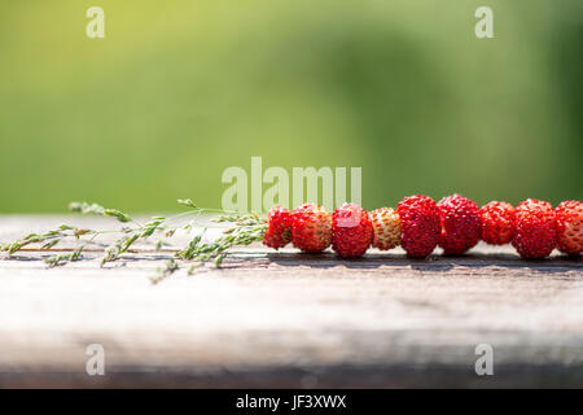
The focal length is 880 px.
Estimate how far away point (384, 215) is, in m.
0.216
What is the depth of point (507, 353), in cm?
15.7
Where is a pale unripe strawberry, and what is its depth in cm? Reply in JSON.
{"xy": [385, 228], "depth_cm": 21.5}
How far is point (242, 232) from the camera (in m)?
0.211
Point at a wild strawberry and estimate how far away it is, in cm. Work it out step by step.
Location: (419, 225)
Endpoints: (417, 195), (420, 257)
Size in the image = √((420 − 417)² + (257 − 195)²) = 62 px
Actual size ≈ 1.5 cm
Depth = focal length × actual size / size in the image = 880 × 1.5 / 62 = 21.3 cm
